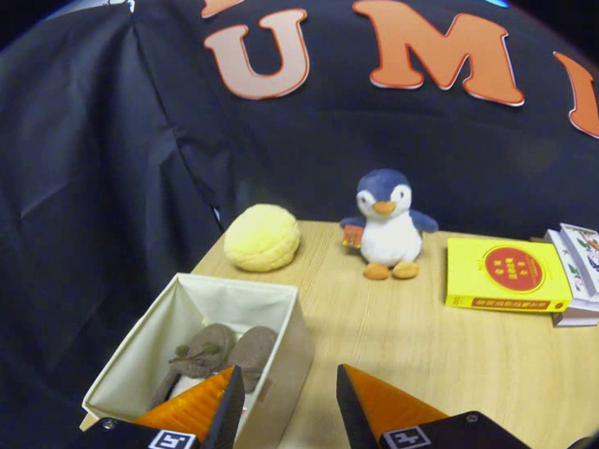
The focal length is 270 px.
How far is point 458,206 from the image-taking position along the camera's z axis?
24.10 inches

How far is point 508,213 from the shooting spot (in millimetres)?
542

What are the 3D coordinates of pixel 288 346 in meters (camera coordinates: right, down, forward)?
(-0.011, 0.152, 0.262)

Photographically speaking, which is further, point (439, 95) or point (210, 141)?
point (210, 141)

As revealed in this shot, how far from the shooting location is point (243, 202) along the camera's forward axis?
1006 mm

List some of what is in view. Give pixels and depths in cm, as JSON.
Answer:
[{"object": "cream fabric storage box", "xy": [282, 341], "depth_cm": 24.6}, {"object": "plush penguin", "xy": [388, 227], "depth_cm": 47.9}, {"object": "knobbly yellow ball", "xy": [261, 238], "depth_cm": 52.9}, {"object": "yellow book", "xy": [507, 273], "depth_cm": 38.4}]

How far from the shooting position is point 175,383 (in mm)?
315

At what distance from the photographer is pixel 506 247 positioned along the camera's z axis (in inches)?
17.32

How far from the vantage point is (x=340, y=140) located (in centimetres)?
66.9

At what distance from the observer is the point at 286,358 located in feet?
0.840

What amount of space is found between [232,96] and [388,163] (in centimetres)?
50.7

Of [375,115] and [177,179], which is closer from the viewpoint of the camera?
[375,115]

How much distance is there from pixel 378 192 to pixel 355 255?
0.678 feet

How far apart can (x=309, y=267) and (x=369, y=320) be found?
0.664ft

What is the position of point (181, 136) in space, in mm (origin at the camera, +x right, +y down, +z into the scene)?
(-414, -379, 848)

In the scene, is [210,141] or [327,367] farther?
[210,141]

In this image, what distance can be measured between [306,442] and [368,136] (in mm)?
721

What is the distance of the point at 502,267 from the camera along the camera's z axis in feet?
1.320
